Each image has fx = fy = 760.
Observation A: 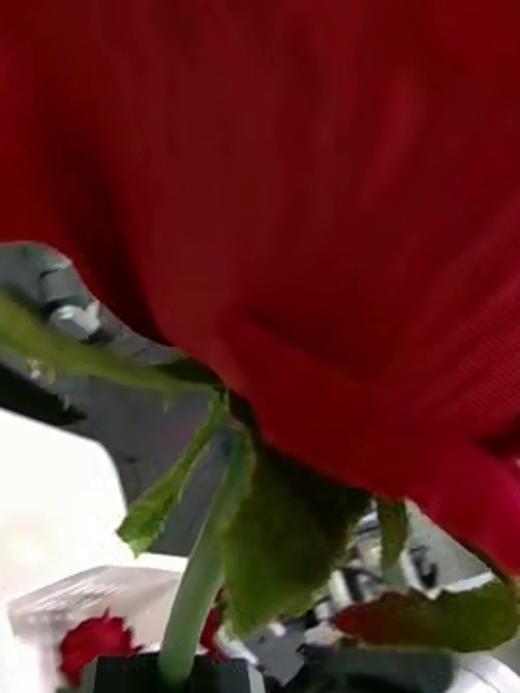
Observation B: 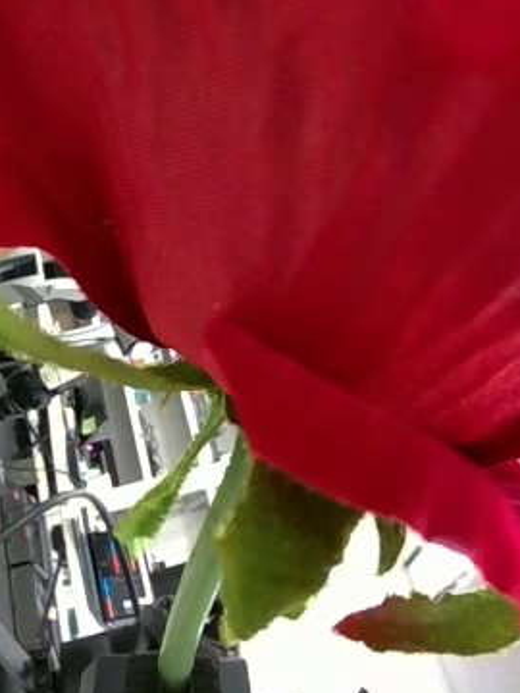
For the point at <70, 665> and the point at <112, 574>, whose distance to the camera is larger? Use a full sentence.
Depth comparison of the point at <70, 665> and the point at <112, 574>: the farther is the point at <112, 574>.
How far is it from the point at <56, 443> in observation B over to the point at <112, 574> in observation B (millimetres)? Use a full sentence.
The 3D distance between the point at <56, 443> in observation B and the point at <112, 574> in observation B comes to 565 mm.
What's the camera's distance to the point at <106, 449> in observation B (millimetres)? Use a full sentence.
Seen from the camera, the point at <106, 449> in observation B lies at a depth of 6038 mm.
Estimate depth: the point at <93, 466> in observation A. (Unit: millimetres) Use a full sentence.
From the lens, the point at <93, 466> in observation A is about 995 mm away.
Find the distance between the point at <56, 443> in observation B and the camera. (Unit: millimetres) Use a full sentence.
The camera sees the point at <56, 443> in observation B at a depth of 3029 mm.
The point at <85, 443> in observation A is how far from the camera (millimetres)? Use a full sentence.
The depth of the point at <85, 443> in observation A is 1000 mm.
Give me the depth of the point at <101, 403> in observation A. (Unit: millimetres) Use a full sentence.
The z-distance from the camera to the point at <101, 403> in observation A is 3369 mm.
